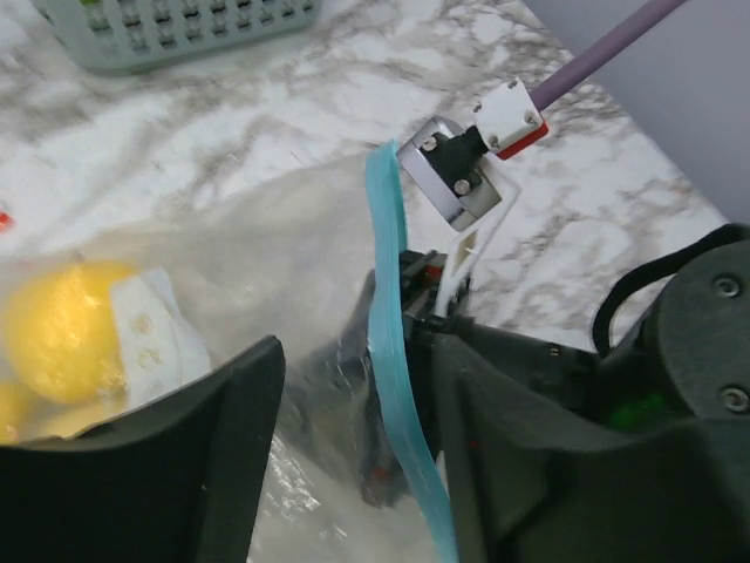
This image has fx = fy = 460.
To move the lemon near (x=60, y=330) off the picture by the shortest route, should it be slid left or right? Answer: Left
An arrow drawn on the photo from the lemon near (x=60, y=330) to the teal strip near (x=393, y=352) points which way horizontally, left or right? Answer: Right
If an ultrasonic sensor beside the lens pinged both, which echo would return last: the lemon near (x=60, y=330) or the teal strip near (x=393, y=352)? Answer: The lemon
